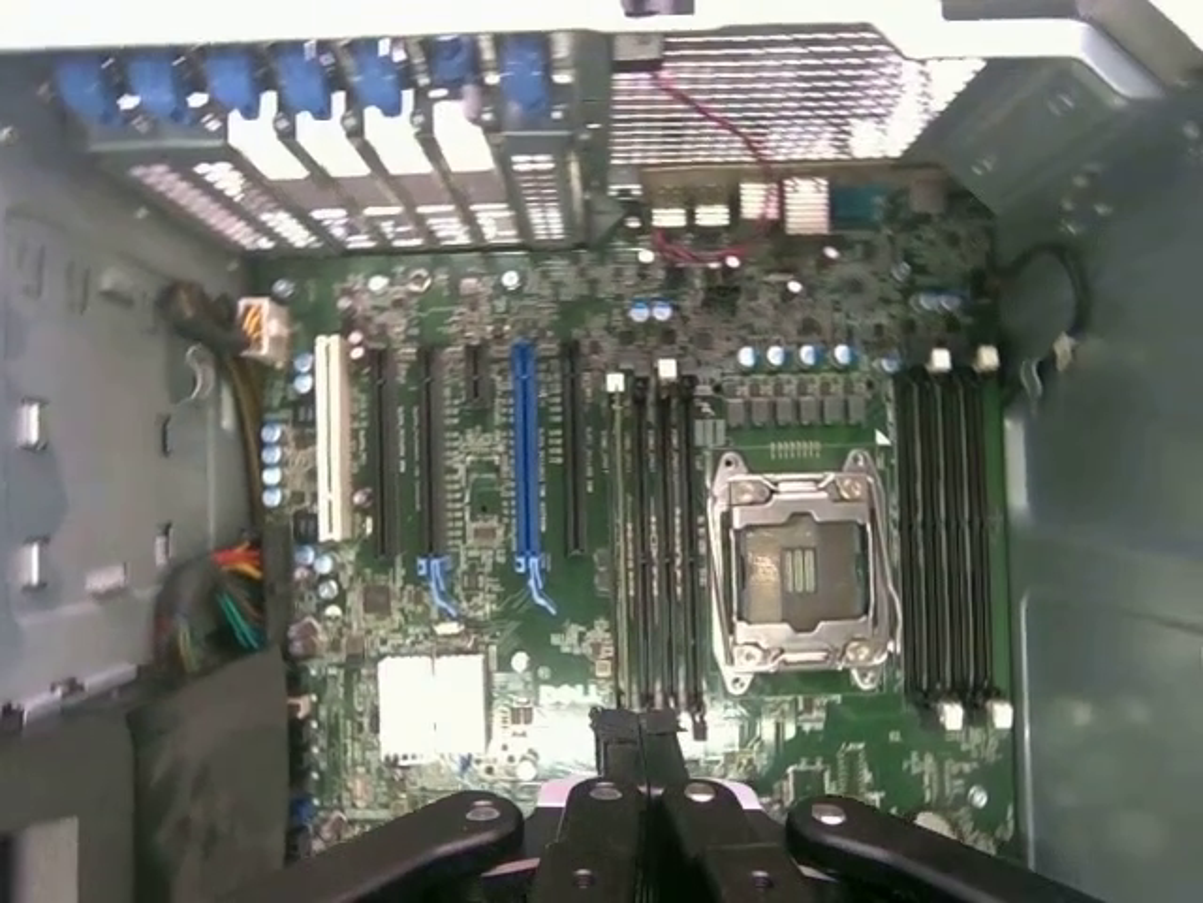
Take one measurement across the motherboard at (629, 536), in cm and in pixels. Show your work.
Physical span ~ 30.2 cm
Edge pixels: (296, 551), (1000, 520)
Span in the image = sqrt((1000 - 296)**2 + (551 - 520)**2) = 705 px
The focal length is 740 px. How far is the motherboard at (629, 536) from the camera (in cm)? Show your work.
Depth = focal length * physical span / span in the image = 740 * 30.2 / 705 = 31.7 cm
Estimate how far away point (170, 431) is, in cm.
26.6
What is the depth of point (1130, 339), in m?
0.24
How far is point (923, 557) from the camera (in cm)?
31.7
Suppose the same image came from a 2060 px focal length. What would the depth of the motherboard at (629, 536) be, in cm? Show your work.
Depth = focal length * physical span / span in the image = 2060 * 30.2 / 705 = 88.2 cm
